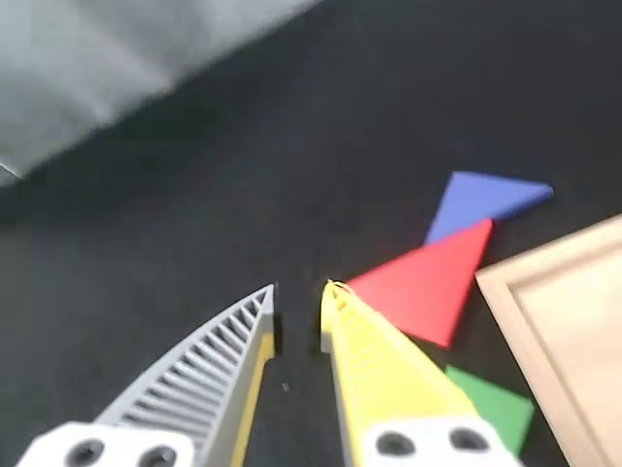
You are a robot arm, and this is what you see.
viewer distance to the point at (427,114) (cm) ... 27
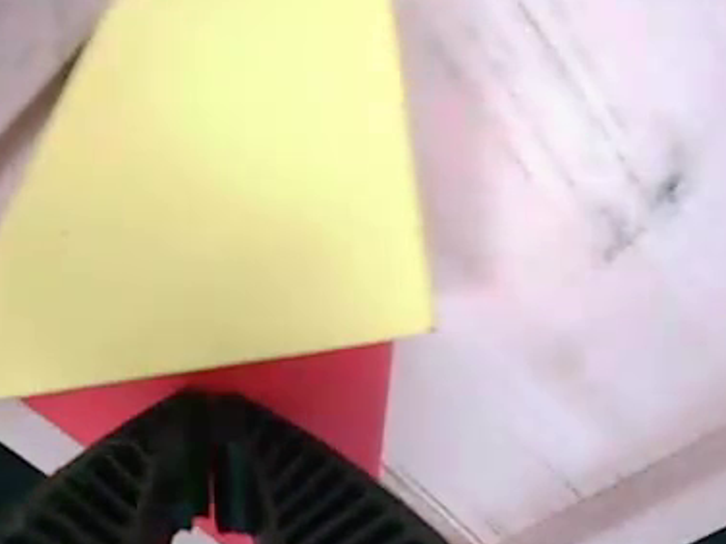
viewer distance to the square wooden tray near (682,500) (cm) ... 13
